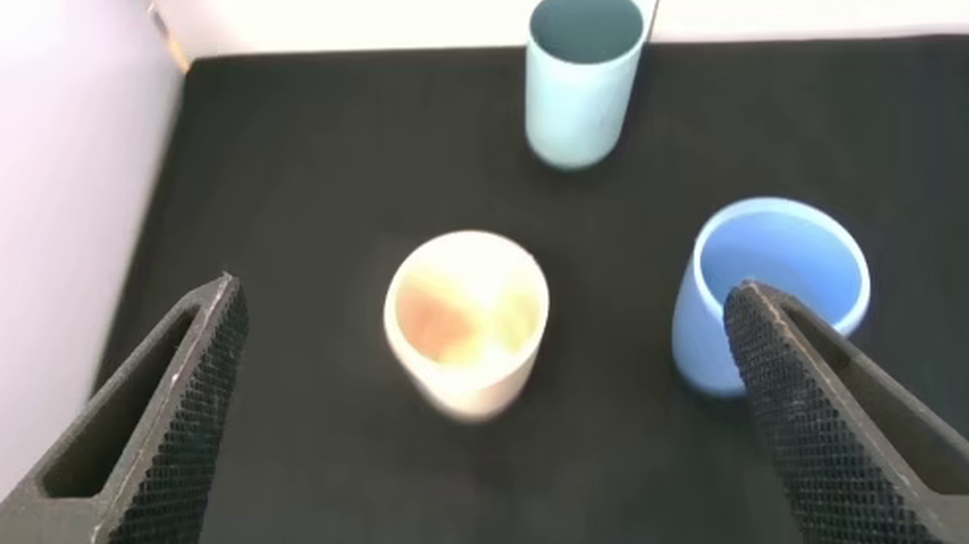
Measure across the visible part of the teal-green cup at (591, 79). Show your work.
True size ≈ 6.7 cm
Endpoints: (526, 62), (629, 90)
Size in the image = √((629 − 526)² + (90 − 62)²) = 107 px
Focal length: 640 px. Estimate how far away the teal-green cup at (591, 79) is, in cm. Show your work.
Depth = focal length × true size / size in the image = 640 × 6.7 / 107 = 40.1 cm
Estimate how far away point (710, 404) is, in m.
0.378
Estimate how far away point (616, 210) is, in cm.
44.3
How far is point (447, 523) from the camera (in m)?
0.367
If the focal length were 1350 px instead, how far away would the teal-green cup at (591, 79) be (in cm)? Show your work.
Depth = focal length × true size / size in the image = 1350 × 6.7 / 107 = 84.5 cm
